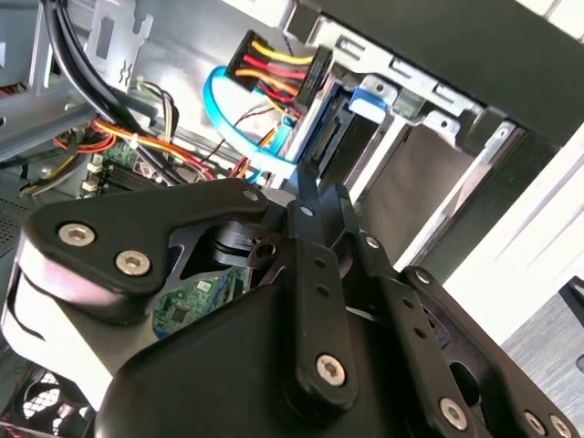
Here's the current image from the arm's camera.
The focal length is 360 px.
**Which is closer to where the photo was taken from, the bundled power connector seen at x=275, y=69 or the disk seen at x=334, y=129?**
The bundled power connector.

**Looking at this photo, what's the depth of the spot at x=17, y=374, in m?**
Roughly 0.341 m.

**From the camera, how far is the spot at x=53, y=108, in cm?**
Roughly 24.2 cm.

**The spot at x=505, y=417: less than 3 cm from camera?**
Nope.

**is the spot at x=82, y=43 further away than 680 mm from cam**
Nope.

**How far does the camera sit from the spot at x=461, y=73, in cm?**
Roughly 14.5 cm.

